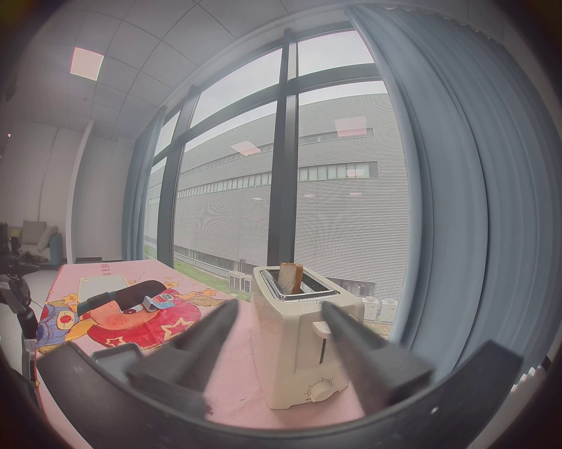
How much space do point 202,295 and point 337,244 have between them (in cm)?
57.3

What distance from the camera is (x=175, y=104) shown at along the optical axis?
1766 millimetres

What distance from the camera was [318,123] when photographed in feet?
2.49

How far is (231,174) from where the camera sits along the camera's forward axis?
3.475ft

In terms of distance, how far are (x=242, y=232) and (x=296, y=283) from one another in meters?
0.79

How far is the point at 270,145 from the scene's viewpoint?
90.7cm

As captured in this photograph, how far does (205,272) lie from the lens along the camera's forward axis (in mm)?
1126

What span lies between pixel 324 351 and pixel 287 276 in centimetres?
12.3

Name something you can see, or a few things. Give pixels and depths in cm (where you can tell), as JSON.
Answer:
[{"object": "lever", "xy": [321, 329], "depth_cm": 12.4}, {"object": "bread", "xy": [291, 277], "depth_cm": 22.7}, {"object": "round knob", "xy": [321, 391]}]

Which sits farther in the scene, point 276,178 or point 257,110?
point 257,110

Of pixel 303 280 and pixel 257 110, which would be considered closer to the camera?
pixel 303 280

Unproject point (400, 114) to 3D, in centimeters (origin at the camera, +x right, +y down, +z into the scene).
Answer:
(42.0, -38.8, 37.3)

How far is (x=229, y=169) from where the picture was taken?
107.7 centimetres

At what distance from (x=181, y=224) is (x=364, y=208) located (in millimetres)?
1606

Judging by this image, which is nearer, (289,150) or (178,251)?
(289,150)

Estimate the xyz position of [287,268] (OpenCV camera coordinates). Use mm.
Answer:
(11, 73, 245)

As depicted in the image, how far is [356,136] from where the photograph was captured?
63.3 cm

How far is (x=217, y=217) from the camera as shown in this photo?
1.10m
